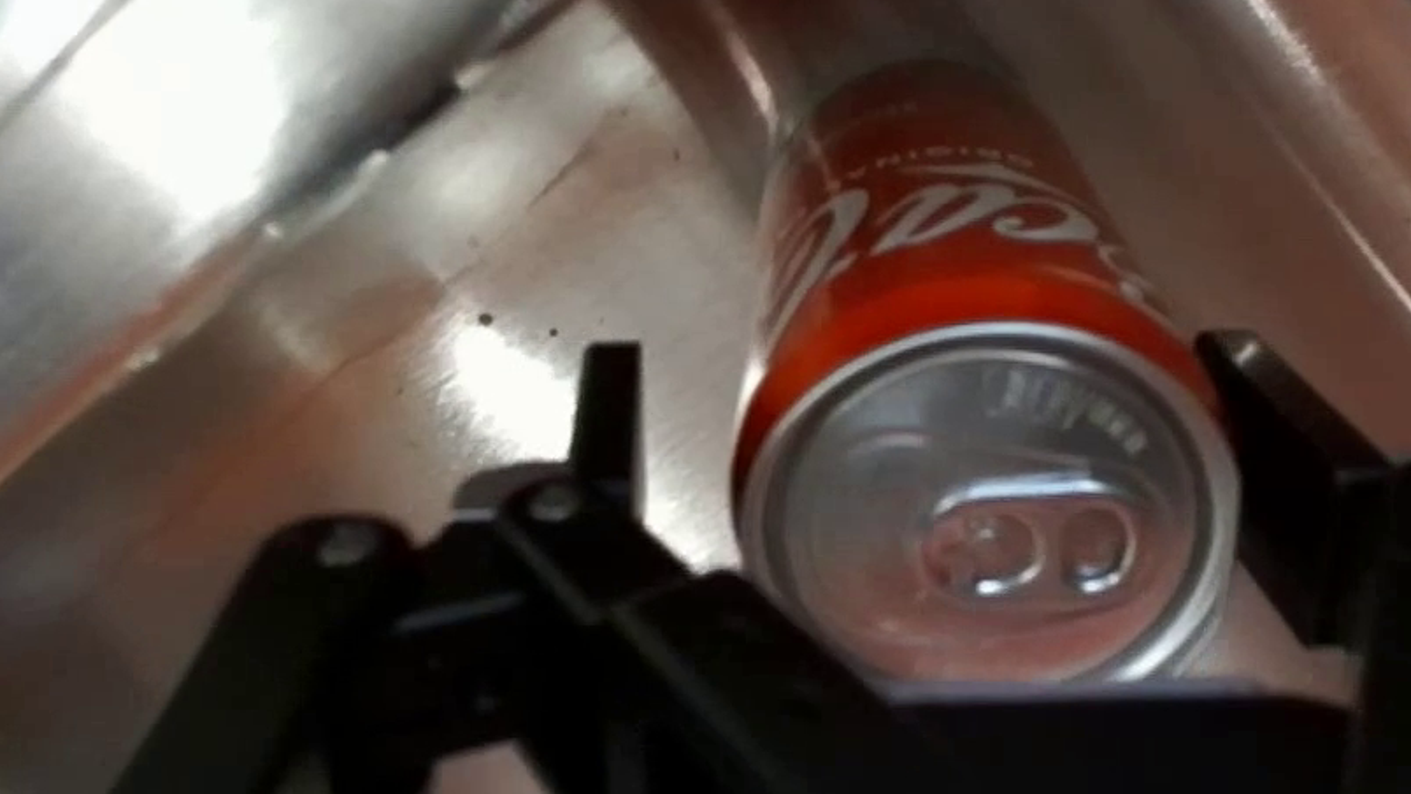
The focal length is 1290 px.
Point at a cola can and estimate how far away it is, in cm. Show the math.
Pixel: (950, 257)
Endpoints: (748, 370), (1199, 370)
Span in the image = 1199 - 748 = 451 px
Physical span ~ 4.9 cm
Depth = focal length * physical span / span in the image = 1290 * 4.9 / 451 = 14.0 cm
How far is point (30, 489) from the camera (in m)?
0.264
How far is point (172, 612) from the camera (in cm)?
27.5
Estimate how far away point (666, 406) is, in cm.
25.1
